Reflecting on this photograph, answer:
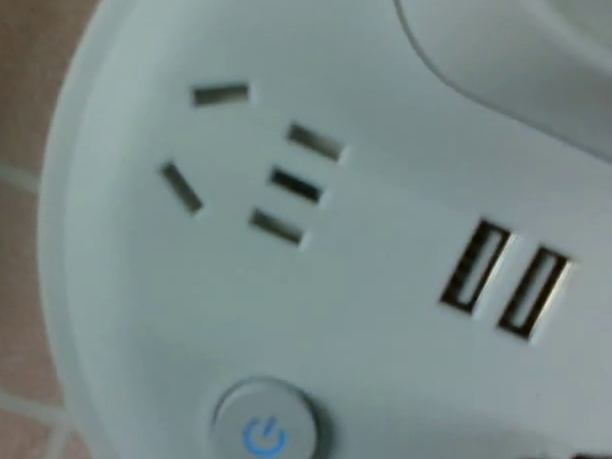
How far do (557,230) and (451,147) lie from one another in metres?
0.018

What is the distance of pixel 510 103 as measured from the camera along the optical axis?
116mm

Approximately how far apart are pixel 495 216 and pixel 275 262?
0.031 metres

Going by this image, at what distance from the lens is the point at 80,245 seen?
0.128m

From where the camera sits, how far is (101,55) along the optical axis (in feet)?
0.408

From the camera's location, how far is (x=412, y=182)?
4.90 inches

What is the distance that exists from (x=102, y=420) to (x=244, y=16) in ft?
0.206

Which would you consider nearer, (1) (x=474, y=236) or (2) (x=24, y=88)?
(1) (x=474, y=236)

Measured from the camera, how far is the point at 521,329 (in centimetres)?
12.8

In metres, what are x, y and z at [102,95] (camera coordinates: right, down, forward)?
(-0.028, -0.018, 0.124)

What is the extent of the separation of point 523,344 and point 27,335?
86 mm

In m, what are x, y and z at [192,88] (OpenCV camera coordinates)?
(-0.015, -0.019, 0.122)

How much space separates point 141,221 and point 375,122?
35mm

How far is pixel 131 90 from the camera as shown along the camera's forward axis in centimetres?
12.3

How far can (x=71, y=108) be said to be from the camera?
0.126 m

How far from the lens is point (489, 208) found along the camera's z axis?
0.410 ft

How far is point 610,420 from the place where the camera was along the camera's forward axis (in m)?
0.130

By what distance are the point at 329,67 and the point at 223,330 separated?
39 mm

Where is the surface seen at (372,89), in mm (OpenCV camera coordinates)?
(9, -18, 122)

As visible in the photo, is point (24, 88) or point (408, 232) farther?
point (24, 88)

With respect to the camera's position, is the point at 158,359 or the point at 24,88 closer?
the point at 158,359
